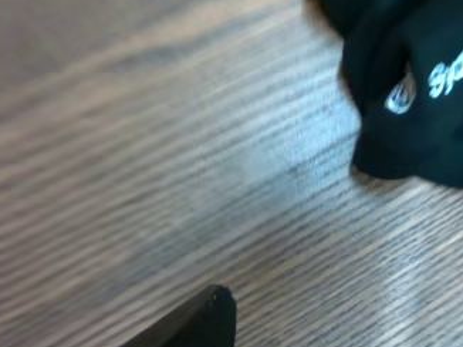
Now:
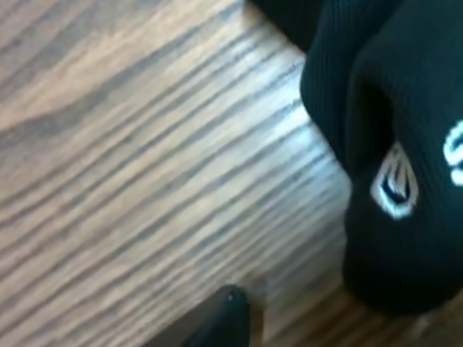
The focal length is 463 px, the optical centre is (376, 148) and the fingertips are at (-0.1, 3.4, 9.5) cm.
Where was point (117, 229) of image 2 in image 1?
[206, 124]
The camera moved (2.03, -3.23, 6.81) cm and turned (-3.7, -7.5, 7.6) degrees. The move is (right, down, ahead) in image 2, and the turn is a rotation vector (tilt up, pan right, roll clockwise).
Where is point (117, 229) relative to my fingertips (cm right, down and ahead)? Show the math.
Same point in image 1: (206, 124)
Lens distortion: small
With the camera's turn undone = (206, 124) rotated by (3.7, 7.5, -7.6) degrees = (268, 113)
Shift in x = 268 − 117 = 151 px
Pixels from centre = 268 − 376 = -108 px
Depth = (focal length × move right − pixels from centre × move ahead) / shift = (463 × 2.03 − (-108) × 6.81) / 151 = (939.89 − (-735.48)) / 151 = 1675.37 / 151 = 11.1 cm
Right of the camera = (x − centre x) × depth / focal length = (117 − 376) × 11.1 / 463 = -6.2 cm
Down from the camera = (y − centre y) × depth / focal length = (229 − 148) × 11.1 / 463 = 1.9 cm
From the fingertips = (right, down, depth) − fingertips = (-6.2, 1.9, 11.1) − (-0.1, 3.4, 9.5) = (-6.1, -1.5, 1.6) cm
Between the fingers? no
